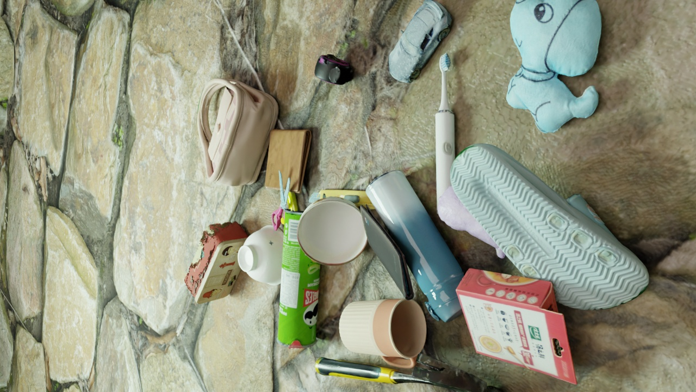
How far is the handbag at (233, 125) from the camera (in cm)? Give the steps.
Endpoints: (237, 81), (237, 186)
Actual span: about 21.4 cm
Apparent span = 186 - 81 = 105 px
Focal length: about 500 px
Distance from the camera = focal length * actual span / apparent span = 500 * 21.4 / 105 = 101.9 cm
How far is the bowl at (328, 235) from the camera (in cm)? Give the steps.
Endpoints: (297, 233), (366, 233)
Actual span: about 11.1 cm
Apparent span = 366 - 297 = 69 px
Distance from the camera = focal length * actual span / apparent span = 500 * 11.1 / 69 = 80.4 cm
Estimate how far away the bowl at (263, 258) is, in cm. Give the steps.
Endpoints: (269, 225), (269, 285)
Actual span: about 11.5 cm
Apparent span = 285 - 225 = 60 px
Distance from the camera = focal length * actual span / apparent span = 500 * 11.5 / 60 = 95.8 cm
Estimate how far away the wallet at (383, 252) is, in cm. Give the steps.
Endpoints: (359, 210), (412, 289)
Actual span: about 13.8 cm
Apparent span = sqrt((412 - 359)^2 + (289 - 210)^2) = 95 px
Distance from the camera = focal length * actual span / apparent span = 500 * 13.8 / 95 = 72.6 cm
